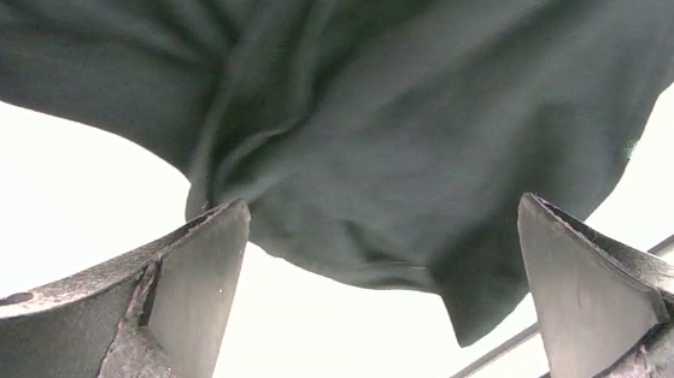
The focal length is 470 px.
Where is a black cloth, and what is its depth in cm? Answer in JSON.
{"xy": [373, 48], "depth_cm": 15.7}
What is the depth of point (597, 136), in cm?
18.6
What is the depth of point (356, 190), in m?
0.198
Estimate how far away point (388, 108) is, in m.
0.172
